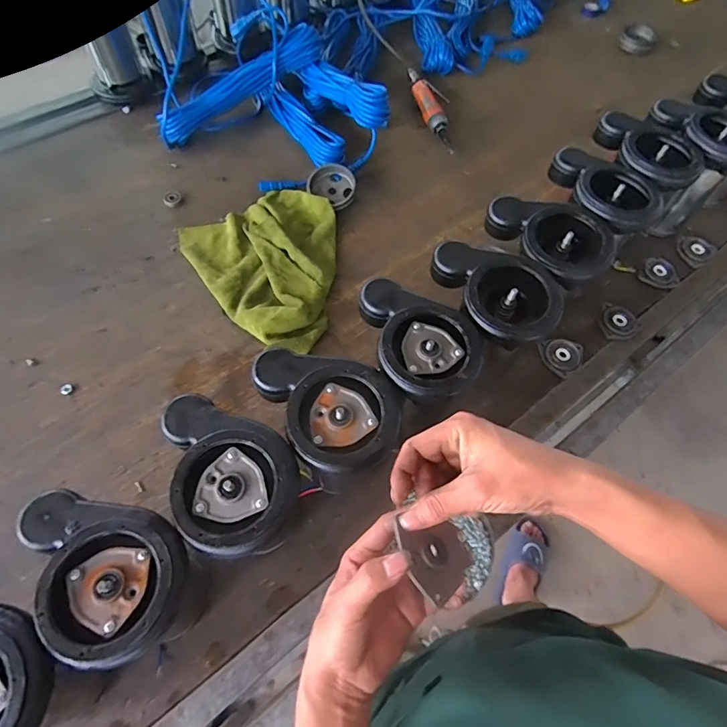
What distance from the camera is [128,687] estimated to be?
50.7 cm

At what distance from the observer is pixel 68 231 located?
0.812 m

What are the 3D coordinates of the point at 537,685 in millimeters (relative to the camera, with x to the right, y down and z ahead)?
(117, 216, 310)

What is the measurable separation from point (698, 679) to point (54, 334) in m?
0.848

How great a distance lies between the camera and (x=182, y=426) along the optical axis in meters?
0.463

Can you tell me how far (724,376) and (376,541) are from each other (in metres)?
1.902

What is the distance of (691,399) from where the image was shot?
1.639 m

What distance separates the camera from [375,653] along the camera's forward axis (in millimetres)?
356

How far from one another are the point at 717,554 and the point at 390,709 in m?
0.305

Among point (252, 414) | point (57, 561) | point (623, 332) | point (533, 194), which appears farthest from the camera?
point (533, 194)

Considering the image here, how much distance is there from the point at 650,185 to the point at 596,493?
55.1 cm

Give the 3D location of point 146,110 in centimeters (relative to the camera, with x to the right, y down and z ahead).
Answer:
(-46.3, -54.1, 98.5)

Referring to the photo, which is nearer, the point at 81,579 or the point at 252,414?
the point at 81,579

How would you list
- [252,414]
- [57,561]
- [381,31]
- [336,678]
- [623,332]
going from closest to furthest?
[336,678]
[57,561]
[252,414]
[623,332]
[381,31]

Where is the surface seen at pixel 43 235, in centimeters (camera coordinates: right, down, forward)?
(-56.0, -22.5, 80.9)

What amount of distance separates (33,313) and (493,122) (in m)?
0.964

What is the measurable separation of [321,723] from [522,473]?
0.228m

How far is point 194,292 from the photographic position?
76.2 cm

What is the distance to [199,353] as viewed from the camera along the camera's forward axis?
0.712 meters

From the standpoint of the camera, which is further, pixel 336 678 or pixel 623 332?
pixel 623 332

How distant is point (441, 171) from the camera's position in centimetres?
93.2

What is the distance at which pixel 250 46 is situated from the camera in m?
1.089

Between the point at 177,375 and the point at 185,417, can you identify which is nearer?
the point at 185,417
